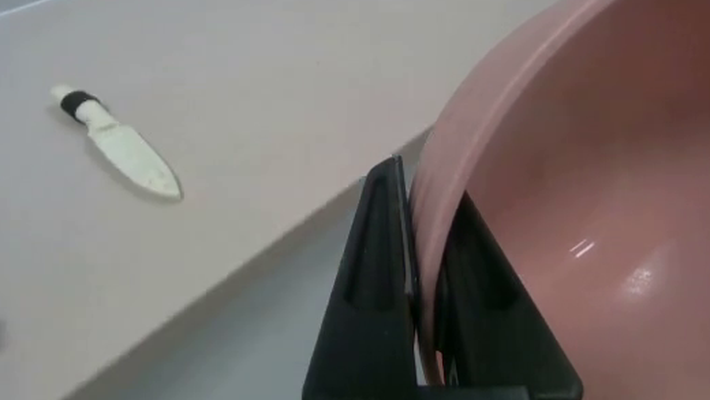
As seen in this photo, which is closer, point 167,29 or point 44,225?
point 44,225

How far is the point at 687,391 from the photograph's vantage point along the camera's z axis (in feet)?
0.47

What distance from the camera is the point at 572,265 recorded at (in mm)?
156

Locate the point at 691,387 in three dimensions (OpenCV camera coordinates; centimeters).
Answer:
(11.4, 6.3, 14.3)

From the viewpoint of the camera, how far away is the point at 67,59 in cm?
44.8

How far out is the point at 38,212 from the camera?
0.32m

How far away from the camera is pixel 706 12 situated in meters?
0.12

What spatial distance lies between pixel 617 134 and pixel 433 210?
0.10 m

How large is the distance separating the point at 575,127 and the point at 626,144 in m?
0.03

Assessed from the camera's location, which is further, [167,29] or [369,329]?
[167,29]

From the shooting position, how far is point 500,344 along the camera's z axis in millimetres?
68

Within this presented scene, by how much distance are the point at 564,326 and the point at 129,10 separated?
1.846 ft

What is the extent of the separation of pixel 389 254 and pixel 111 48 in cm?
47.9

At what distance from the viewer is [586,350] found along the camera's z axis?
0.15 metres

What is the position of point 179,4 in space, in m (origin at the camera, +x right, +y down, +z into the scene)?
(-0.201, -0.224, 0.520)

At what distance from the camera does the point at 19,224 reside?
309 mm

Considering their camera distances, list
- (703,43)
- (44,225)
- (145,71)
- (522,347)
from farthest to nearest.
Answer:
(145,71)
(44,225)
(703,43)
(522,347)
